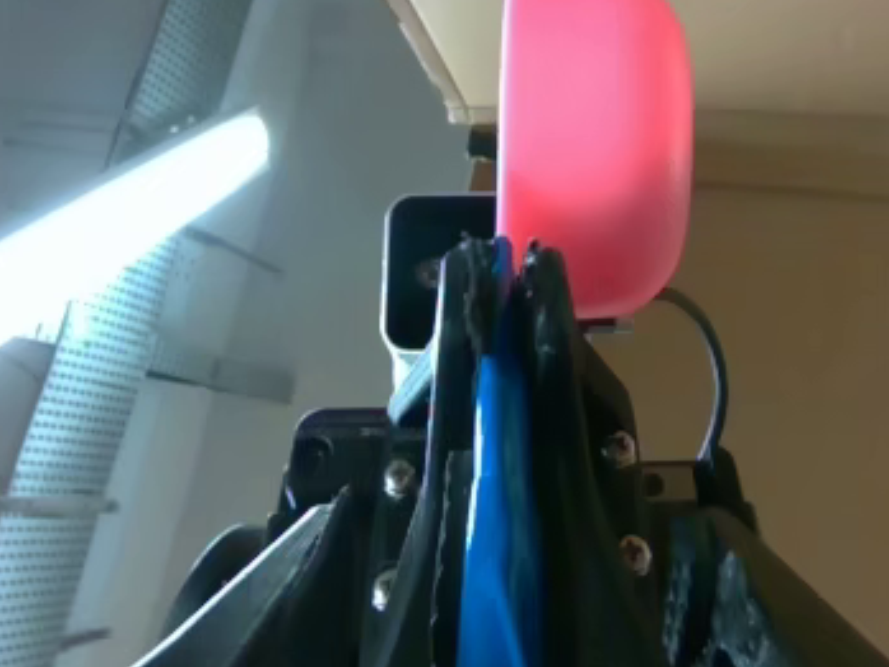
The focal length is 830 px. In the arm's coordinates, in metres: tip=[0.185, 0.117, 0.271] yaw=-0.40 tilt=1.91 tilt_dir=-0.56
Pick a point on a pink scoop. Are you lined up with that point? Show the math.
Pink scoop: pixel (564, 169)
Spot straight below the gripper: (522, 543)
Gap right in the image ≈ 0.049 m
Gap up in the image ≈ -0.034 m (measured parallel to the ground, though from here the point appears above the landing spot)
Image right, in the arm's axes = (cos(yaw), sin(yaw)) = (cos(-0.40), sin(-0.40)) = (0.921, -0.389)
Image up, in the arm's axes = (-sin(yaw), cos(yaw)) = (0.389, 0.921)
Move = gap right × image right + gap up × image up = 0.049 × (0.921, -0.389) + (-0.034) × (0.389, 0.921) = (0.032, -0.050) m
Goal = tip + move = (0.185, 0.117) + (0.032, -0.050) = (0.217, 0.067) m
Length of the move = √(0.032² + (-0.050)²) = 0.059 m
Lined up (within 0.02 m)? 0.059 ≥ 0.02, so no
